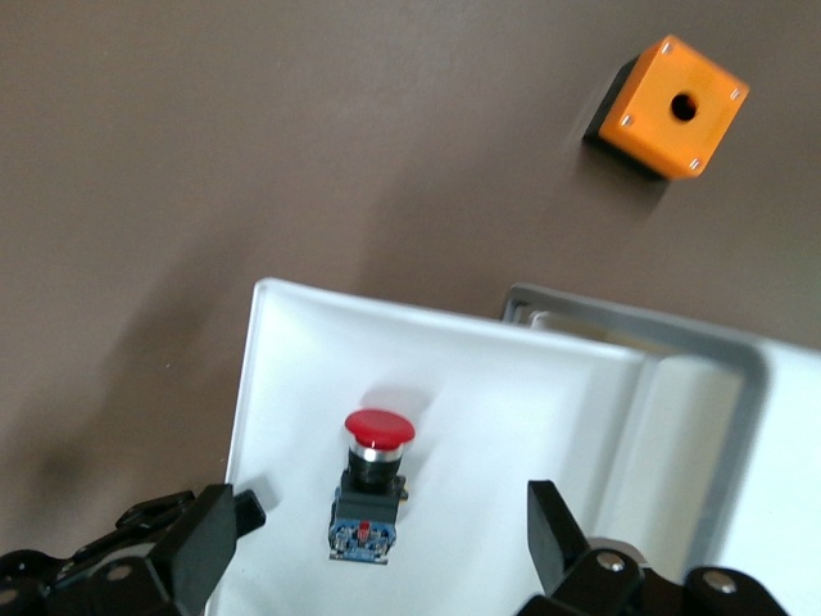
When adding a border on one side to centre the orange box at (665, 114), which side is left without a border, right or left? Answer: Left.
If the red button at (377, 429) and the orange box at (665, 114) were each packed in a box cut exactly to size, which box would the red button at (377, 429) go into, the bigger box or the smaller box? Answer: The smaller box.
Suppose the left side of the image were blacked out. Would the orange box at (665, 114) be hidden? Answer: No.
